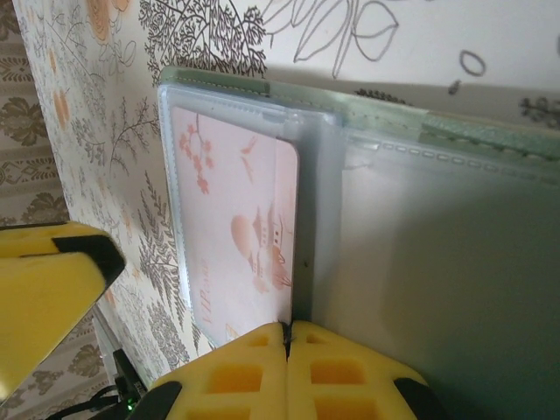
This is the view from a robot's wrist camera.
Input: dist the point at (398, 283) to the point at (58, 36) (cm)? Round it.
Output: Approximately 32cm.
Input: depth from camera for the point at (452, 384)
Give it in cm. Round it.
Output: Approximately 6cm.
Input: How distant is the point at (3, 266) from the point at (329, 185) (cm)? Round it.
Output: Approximately 10cm.
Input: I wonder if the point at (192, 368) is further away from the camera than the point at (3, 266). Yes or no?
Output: No.
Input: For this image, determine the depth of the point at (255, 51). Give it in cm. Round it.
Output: Approximately 9cm.
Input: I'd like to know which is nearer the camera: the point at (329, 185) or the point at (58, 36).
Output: The point at (329, 185).
